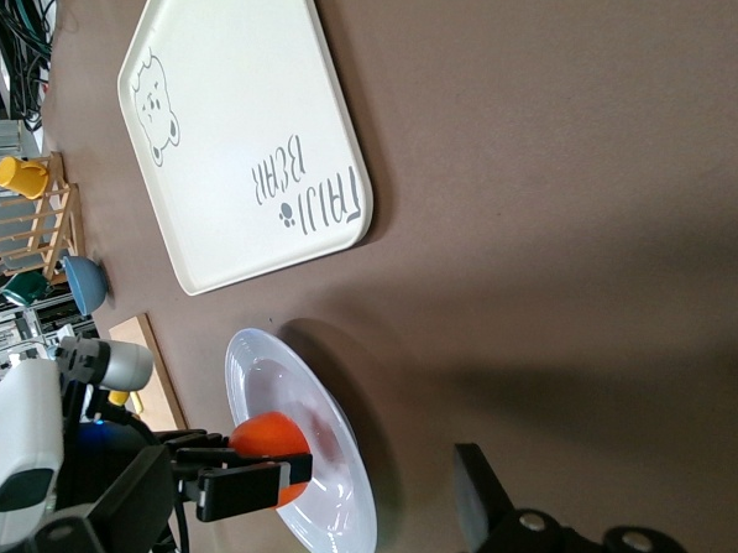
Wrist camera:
Question: Would the test x < width / 2 evaluate to true for the thin plate at pixel [234, 108]? Return JSON.
Answer: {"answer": "yes"}

Question: Relative to the orange at pixel [270, 433], does the gripper go away from or toward it when sliding slightly right in the camera's view? Return JSON.
Answer: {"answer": "away from"}

Question: From the camera's view, does the orange at pixel [270, 433] add to the count of things on the gripper's left side? Return JSON.
Answer: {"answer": "yes"}

